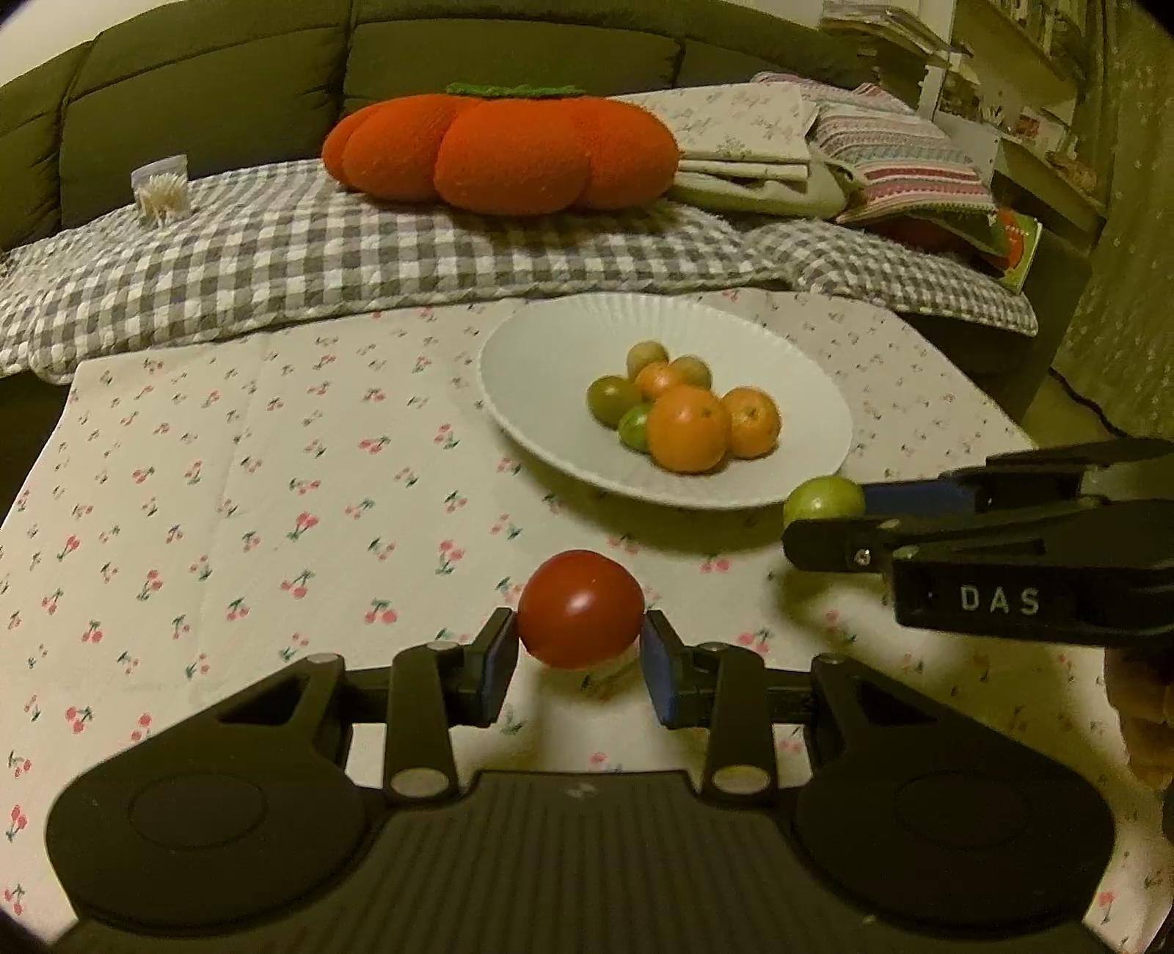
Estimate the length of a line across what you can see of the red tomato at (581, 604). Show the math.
Physical size ≈ 3.4 cm
Edges: (566, 669), (595, 552)
Size in the image = √((595 - 566)² + (669 - 552)²) = 121 px
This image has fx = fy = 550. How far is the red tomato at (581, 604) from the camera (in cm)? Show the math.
Distance from the camera = focal length × physical size / size in the image = 550 × 3.4 / 121 = 15.5 cm
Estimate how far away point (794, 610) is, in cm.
23.2
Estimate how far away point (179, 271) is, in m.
0.33
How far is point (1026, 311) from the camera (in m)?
0.65
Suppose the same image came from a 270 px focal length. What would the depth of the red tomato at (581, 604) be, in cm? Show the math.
Distance from the camera = focal length × physical size / size in the image = 270 × 3.4 / 121 = 7.6 cm
